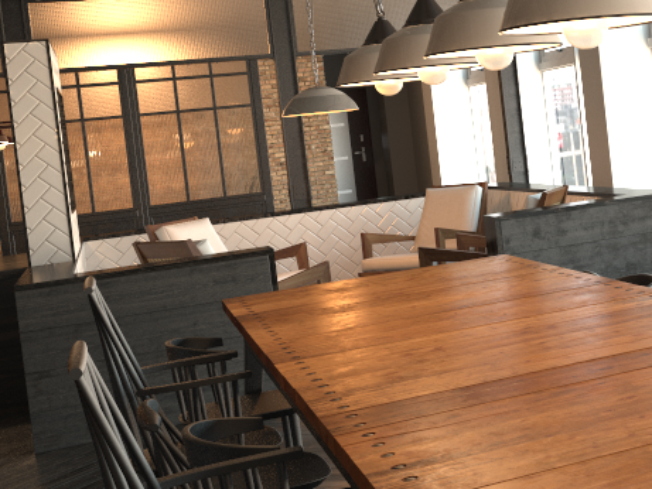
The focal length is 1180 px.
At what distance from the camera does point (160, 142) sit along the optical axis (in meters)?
11.8

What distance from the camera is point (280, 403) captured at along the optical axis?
178 inches

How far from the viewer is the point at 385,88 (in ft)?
14.4

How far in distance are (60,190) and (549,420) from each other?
18.9ft

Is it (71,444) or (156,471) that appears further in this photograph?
(71,444)

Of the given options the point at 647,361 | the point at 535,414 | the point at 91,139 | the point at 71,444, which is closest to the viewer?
the point at 535,414

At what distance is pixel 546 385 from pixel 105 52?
8.56 metres

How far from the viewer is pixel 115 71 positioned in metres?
11.7

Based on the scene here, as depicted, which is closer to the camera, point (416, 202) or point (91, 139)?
point (416, 202)

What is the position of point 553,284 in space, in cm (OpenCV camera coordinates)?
(75, 15, 408)

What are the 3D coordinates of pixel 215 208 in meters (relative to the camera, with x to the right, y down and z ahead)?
(-0.95, -0.35, 11.90)

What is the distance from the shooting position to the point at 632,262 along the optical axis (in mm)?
7042

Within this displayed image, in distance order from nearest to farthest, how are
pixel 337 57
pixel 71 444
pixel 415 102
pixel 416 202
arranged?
pixel 71 444 → pixel 416 202 → pixel 415 102 → pixel 337 57

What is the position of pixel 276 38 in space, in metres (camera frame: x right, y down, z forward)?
(-0.42, -1.78, 10.84)

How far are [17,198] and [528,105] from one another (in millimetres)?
4564

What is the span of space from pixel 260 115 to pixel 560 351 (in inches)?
361

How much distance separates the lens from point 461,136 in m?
14.8

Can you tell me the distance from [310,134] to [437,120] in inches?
70.0

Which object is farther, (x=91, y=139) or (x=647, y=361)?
(x=91, y=139)

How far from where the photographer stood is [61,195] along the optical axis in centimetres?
771

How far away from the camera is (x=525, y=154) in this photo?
36.8ft

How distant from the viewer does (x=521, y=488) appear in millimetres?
1917

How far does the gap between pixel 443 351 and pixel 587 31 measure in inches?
43.2
